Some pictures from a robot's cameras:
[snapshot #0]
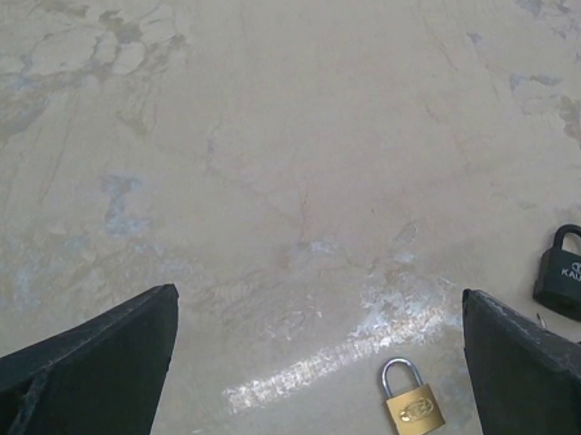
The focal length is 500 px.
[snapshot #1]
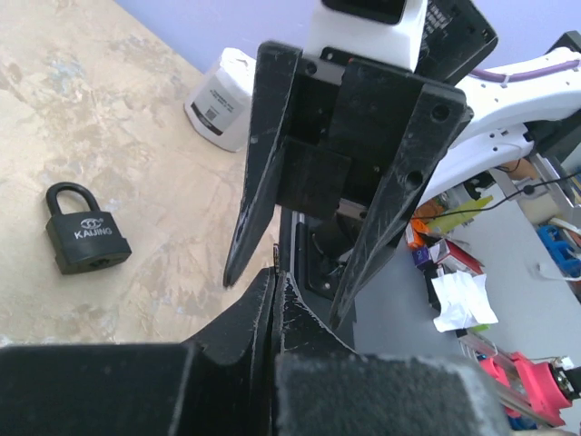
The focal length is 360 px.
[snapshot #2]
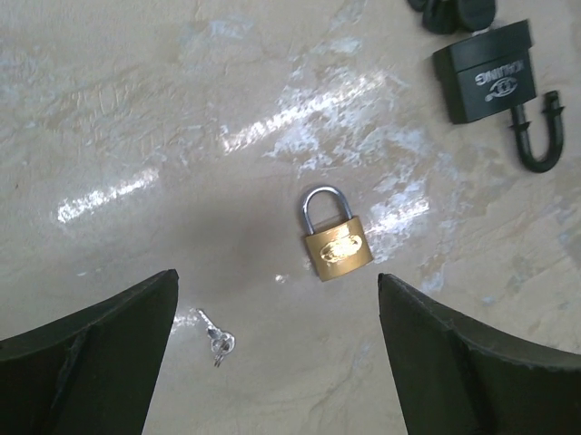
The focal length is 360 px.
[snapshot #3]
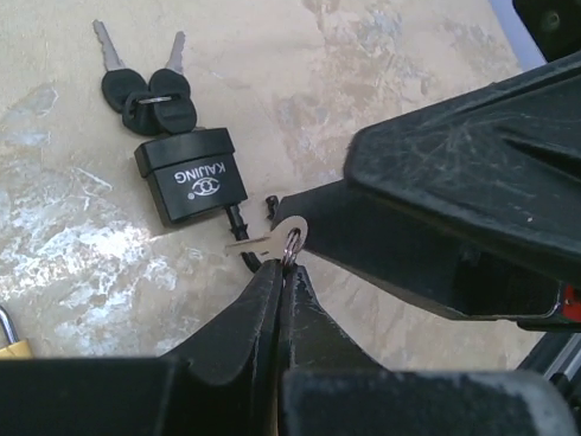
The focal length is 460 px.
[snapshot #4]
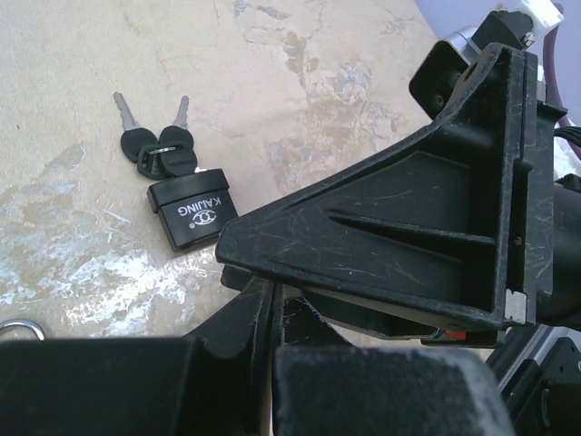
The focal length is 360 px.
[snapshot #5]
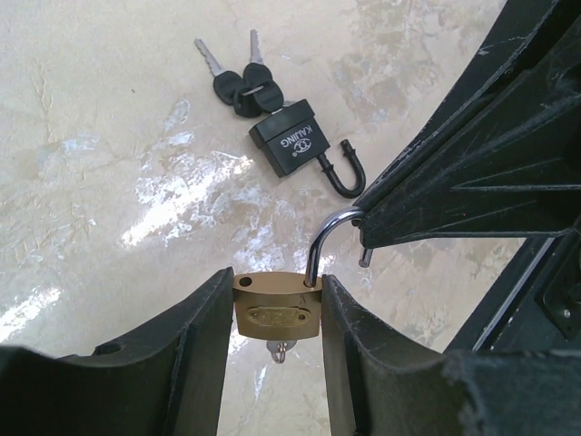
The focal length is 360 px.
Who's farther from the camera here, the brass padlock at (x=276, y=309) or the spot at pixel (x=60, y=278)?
I'd go with the spot at pixel (x=60, y=278).
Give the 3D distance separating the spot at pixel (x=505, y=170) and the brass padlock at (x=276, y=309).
Just about 98 mm.
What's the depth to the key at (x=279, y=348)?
That's 166 mm.
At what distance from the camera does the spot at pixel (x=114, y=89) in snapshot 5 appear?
269 mm, roughly.
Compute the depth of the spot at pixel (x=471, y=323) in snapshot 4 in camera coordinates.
Depth: 94 mm.
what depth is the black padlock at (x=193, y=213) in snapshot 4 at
249 mm or so.
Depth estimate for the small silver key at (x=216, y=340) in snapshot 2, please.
It's about 225 mm away.
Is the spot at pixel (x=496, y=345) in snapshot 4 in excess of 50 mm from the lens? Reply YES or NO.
YES
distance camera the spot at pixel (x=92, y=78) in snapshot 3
It's 279 mm away.
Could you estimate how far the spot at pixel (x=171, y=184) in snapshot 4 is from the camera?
It's 248 mm away.
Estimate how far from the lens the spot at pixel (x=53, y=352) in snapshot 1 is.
Roughly 33 mm from the viewpoint.
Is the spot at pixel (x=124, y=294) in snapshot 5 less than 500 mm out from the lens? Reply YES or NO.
YES
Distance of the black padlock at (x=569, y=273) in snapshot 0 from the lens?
The camera is 404 mm from the black padlock at (x=569, y=273) in snapshot 0.
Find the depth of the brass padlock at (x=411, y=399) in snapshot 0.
Close to 361 mm.
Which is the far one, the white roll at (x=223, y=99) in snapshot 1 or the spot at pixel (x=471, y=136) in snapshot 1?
The white roll at (x=223, y=99) in snapshot 1, by depth.
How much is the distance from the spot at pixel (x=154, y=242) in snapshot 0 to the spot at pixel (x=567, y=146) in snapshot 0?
It's about 420 mm.
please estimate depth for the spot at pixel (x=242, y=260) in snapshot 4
104 mm.
